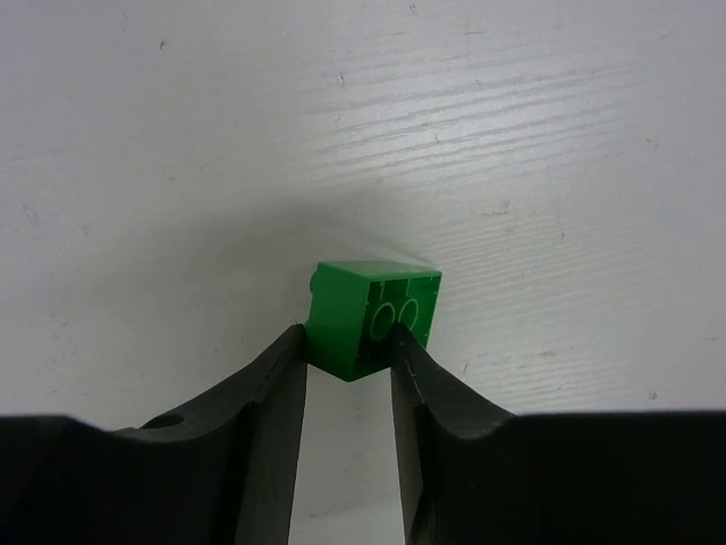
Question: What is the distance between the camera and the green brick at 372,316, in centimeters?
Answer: 13.2 cm

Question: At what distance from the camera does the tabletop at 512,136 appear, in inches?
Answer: 6.1 in

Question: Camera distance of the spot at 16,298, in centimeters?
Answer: 16.6 cm

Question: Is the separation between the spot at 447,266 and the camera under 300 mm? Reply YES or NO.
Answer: YES

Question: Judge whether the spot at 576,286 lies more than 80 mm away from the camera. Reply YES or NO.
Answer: YES

